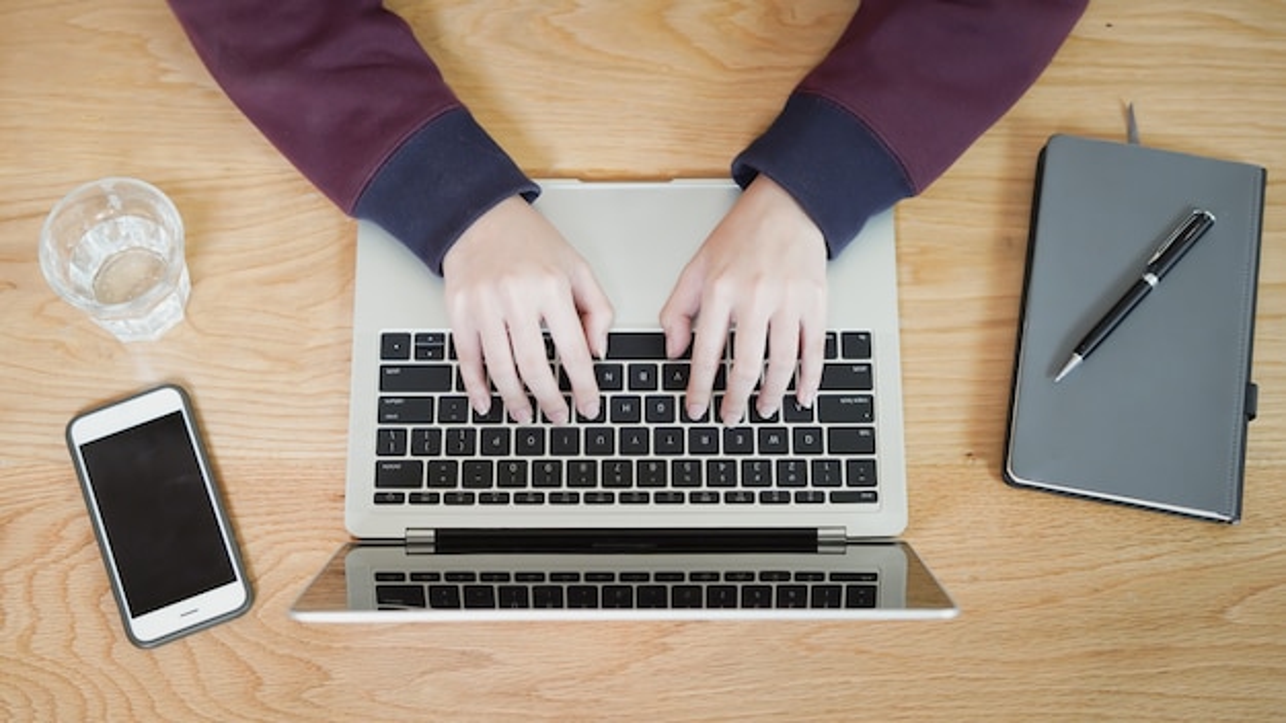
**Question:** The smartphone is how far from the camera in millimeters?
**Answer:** 836

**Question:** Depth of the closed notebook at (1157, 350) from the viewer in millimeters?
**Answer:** 838

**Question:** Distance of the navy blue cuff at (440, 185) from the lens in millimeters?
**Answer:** 856

